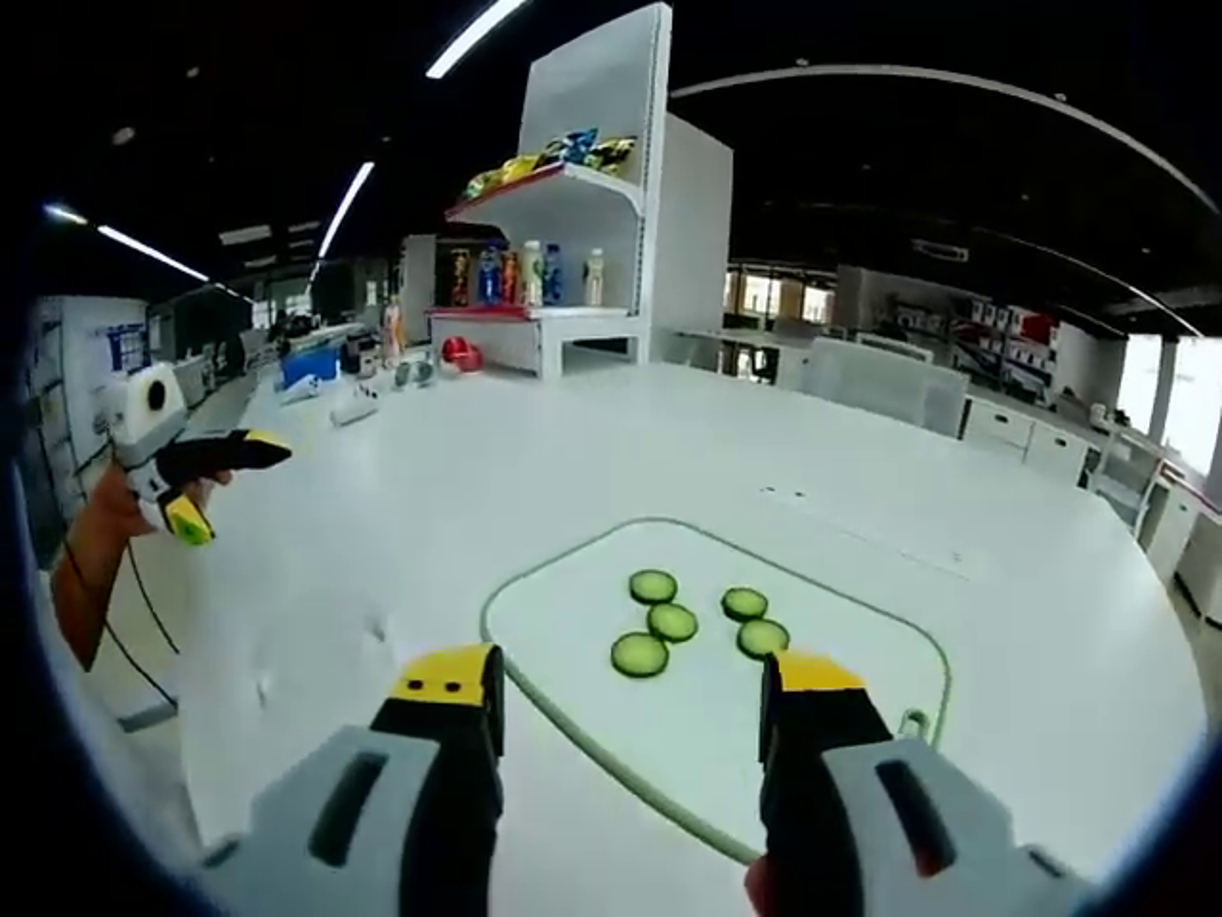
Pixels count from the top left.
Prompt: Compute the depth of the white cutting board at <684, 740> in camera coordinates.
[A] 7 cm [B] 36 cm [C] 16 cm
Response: [C] 16 cm

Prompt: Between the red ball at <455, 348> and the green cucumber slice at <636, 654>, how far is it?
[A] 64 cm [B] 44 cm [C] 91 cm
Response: [C] 91 cm

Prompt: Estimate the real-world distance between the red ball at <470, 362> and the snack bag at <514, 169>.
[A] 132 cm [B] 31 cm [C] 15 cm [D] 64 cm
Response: [D] 64 cm

